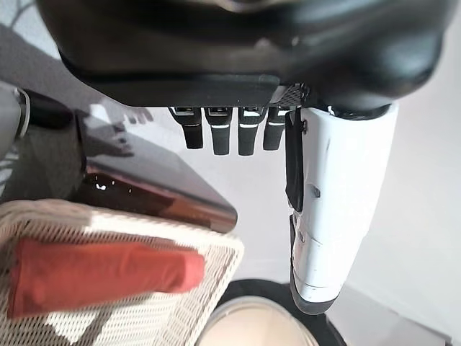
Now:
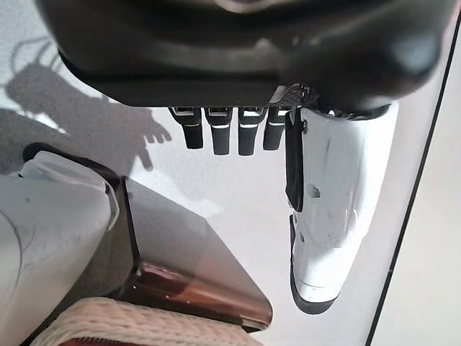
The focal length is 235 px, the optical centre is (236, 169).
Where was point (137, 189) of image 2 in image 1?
[95, 122]
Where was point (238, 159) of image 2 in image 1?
hidden
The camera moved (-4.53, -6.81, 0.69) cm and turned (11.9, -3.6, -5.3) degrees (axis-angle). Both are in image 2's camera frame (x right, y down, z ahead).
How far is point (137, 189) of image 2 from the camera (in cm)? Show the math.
Same point in image 1: (95, 122)
Lens distortion: small
Without the rotation = (95, 122) rotated by (-11.9, 3.6, 5.3) degrees = (120, 161)
Parallax in y = 161 - 189 = -28 px
Pixels from centre = 161 - 169 = -8 px
Depth = (focal length * move down - pixels from centre * move ahead) / parallax = (235 * (-6.81) - (-8) * 0.69) / (-28) = (-1600.35 - (-5.52)) / (-28) = -1594.83 / (-28) = 57.0 cm
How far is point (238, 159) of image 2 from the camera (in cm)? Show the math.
Same point in image 1: hidden, so can't triangulate
Estimated depth ~ 76.5 cm
